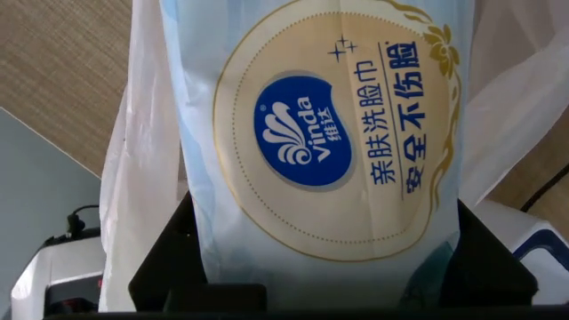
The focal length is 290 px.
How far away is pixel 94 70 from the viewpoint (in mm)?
208

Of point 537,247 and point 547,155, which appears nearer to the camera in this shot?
point 537,247

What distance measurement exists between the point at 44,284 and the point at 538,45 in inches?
42.83

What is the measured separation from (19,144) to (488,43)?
100.1 cm

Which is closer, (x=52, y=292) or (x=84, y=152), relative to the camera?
(x=84, y=152)

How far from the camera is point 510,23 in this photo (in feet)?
0.861

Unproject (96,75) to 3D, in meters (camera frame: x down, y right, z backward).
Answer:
(-0.060, -0.134, -0.208)

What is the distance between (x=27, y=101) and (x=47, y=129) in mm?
22

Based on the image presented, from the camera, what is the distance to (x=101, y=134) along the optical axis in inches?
8.36

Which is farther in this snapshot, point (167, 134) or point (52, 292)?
point (52, 292)

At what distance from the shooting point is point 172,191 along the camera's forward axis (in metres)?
0.193

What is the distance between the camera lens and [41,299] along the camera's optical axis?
771 mm

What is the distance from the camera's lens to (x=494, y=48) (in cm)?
26.3

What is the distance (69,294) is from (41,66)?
2.718ft

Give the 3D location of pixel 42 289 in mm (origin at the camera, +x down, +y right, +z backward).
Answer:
(347, -637, -763)

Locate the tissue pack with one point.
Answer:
[320, 132]

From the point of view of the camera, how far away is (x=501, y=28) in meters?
0.261

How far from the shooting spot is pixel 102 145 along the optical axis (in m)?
0.213
